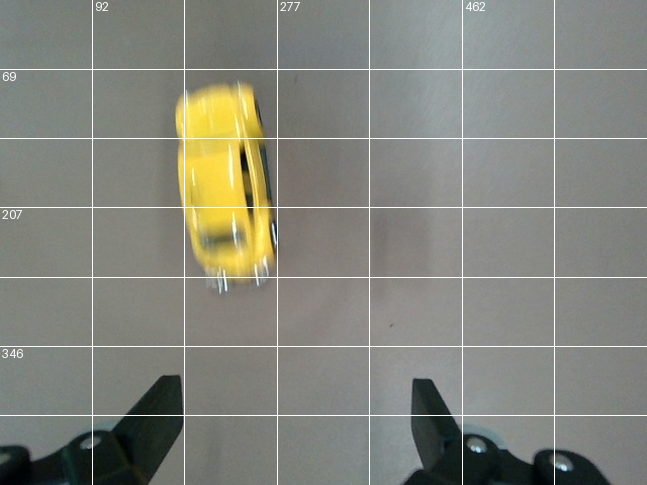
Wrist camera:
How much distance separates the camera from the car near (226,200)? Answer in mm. The camera is separated from the car near (226,200) by 187mm.
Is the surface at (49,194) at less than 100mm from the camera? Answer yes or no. No.
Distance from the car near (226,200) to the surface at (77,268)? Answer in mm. The segment joining the surface at (77,268) and the car near (226,200) has a length of 139mm.
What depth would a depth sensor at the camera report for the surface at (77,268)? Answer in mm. The depth at the surface at (77,268) is 255mm.
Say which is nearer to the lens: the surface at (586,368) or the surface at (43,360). Between the surface at (43,360) and the surface at (586,368), the nearer to the camera turns out to be the surface at (586,368).
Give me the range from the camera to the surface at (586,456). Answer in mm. The distance between the lens and the surface at (586,456) is 217mm.
